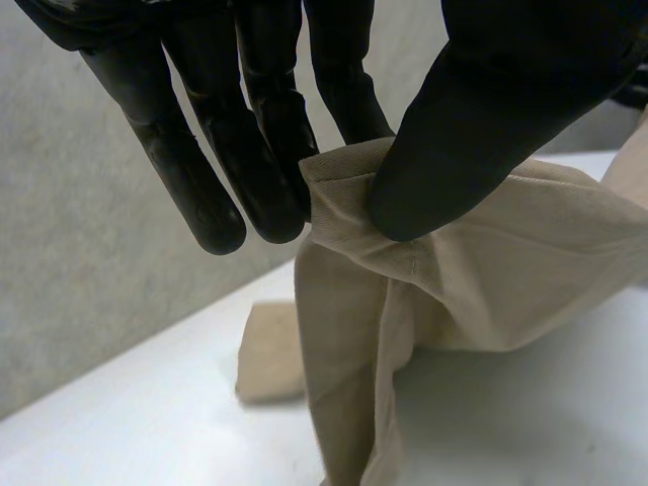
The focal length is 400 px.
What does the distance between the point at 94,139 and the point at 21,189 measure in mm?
143

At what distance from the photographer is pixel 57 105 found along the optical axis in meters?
0.663

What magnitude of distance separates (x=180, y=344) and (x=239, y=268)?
0.204 m

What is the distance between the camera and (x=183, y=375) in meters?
0.609

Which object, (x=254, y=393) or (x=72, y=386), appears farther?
(x=72, y=386)

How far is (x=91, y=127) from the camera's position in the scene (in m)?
0.689

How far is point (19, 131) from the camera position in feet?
2.119

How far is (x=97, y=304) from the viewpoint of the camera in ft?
2.401

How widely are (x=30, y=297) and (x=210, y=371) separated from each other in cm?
36.6

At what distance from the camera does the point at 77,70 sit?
0.670 meters

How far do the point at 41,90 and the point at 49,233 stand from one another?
0.238 m

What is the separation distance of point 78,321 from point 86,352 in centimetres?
6.3

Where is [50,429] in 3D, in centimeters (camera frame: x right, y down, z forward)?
(-42.2, 28.2, 60.5)

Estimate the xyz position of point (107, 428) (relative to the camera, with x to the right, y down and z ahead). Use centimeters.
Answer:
(-30.5, 25.7, 55.3)

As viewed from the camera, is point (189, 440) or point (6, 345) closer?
point (189, 440)

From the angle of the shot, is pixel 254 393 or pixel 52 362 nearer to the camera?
pixel 254 393

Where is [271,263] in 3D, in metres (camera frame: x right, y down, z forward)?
(-0.116, 0.038, 0.873)

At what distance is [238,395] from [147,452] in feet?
0.408

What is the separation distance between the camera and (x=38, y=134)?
2.159ft

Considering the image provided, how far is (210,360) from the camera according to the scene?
0.617 m

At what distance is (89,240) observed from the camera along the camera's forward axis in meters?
0.712
